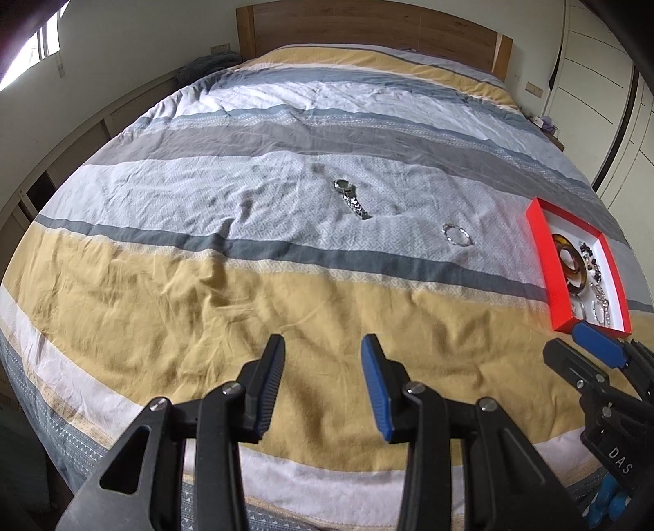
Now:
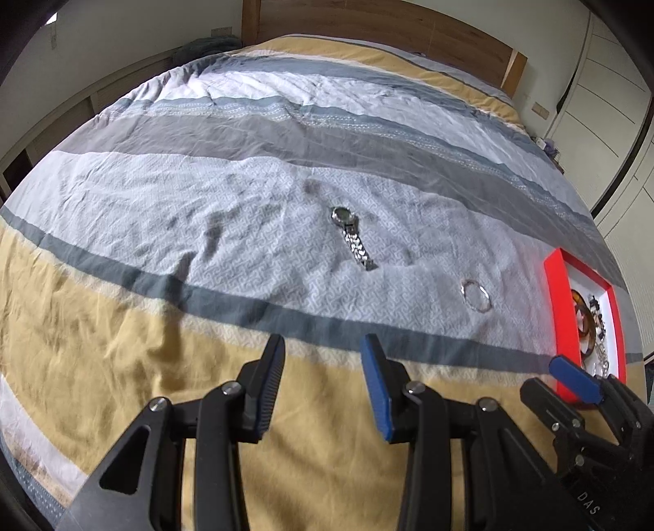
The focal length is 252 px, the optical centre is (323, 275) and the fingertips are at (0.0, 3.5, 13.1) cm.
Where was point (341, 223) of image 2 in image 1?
[342, 190]
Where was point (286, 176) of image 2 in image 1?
[298, 162]
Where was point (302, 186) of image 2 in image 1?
[310, 168]
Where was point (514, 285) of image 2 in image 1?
[494, 229]
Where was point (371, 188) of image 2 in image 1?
[364, 165]
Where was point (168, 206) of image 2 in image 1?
[207, 191]
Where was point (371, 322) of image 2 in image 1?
[367, 250]
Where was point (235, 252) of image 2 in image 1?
[264, 215]
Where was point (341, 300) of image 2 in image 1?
[344, 237]
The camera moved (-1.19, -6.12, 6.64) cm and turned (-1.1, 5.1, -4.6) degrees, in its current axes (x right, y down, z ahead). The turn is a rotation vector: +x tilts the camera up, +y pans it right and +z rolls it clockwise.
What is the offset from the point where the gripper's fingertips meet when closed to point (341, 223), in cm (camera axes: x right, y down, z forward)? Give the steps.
In image 1: (342, 190)
Lens distortion: too large to triangulate
Estimated depth ≈ 23.3 cm
Right of the camera = (x − centre x) × depth / focal length = (341 − 323) × 23.3 / 252 = 1.7 cm
Down from the camera = (y − centre y) × depth / focal length = (223 − 275) × 23.3 / 252 = -4.8 cm
Offset = (right, down, depth) − fingertips = (1.7, -4.8, 23.3) − (0.0, 3.5, 13.1) = (1.7, -8.3, 10.2) cm
Between the fingers? no
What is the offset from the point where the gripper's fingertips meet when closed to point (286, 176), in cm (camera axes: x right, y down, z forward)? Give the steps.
In image 1: (298, 162)
Lens distortion: too large to triangulate
Estimated depth ≈ 25.3 cm
Right of the camera ≈ -4.0 cm
Down from the camera ≈ -10.6 cm
Offset = (right, down, depth) − fingertips = (-4.0, -10.6, 25.3) − (0.0, 3.5, 13.1) = (-4.0, -14.1, 12.2) cm
Between the fingers? no
